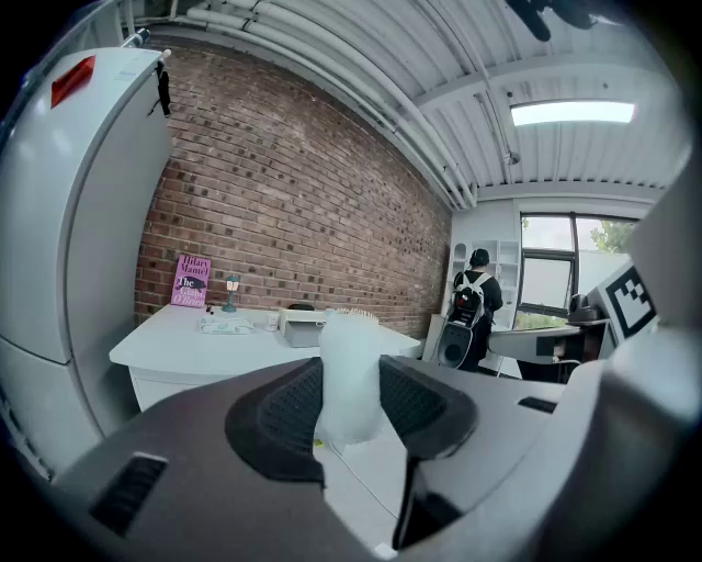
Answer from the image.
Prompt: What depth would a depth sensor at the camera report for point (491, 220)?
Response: 208 cm.

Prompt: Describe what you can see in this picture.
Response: A gripper holds a white object with a bristly-looking top in a room with a brick wall, a white counter with a book and a small lamp on it, a tall white cabinet or fridge on the left, and a person wearing a backpack near a window.

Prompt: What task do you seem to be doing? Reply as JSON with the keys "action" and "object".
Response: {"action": "holding or moving", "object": "white object with a bristly-looking top"}

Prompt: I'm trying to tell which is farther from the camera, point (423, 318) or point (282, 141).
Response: Point (423, 318).

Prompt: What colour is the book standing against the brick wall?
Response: The book is pinkish purple.

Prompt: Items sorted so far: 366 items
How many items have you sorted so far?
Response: I have sorted 366 items so far.

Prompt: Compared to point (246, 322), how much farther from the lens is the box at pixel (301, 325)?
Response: 11 cm.

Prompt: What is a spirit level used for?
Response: A spirit level is used to check whether a surface is perfectly horizontal or vertical.

